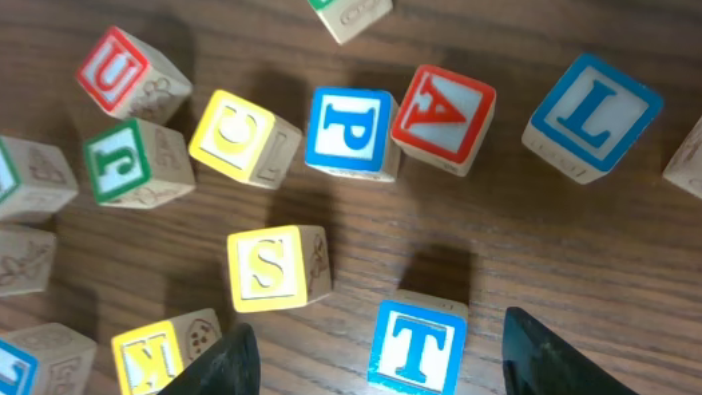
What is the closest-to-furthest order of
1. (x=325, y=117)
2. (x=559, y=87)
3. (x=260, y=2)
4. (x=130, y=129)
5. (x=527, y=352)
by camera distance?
(x=527, y=352)
(x=559, y=87)
(x=325, y=117)
(x=130, y=129)
(x=260, y=2)

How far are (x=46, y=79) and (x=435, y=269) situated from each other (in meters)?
0.234

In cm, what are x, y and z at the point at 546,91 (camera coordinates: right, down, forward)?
(7.8, -4.2, 17.1)

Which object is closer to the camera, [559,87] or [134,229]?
[559,87]

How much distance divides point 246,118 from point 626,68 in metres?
0.149

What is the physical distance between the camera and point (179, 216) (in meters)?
0.213

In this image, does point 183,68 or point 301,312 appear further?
point 183,68

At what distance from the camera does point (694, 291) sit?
151 mm

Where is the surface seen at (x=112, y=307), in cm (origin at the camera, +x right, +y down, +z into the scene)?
(-11.8, 5.4, 21.9)

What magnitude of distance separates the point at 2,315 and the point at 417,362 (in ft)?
0.751

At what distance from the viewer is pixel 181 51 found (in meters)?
0.221

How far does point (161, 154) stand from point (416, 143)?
11.3cm

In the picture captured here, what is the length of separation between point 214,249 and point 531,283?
0.140 m

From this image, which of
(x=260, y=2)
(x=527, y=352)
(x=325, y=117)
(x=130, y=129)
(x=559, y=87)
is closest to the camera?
(x=527, y=352)

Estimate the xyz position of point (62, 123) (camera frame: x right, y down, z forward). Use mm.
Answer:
(-156, -40, 238)

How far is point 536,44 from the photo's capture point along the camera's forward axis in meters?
0.173

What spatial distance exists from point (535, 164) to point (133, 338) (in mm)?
176

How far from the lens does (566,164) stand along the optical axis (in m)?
0.153

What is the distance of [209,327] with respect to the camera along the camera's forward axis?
7.60 inches

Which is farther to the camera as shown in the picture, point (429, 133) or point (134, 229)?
point (134, 229)

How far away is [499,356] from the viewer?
16.7 cm

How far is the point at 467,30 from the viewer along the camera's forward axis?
0.182 m

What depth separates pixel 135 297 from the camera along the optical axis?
0.707 feet
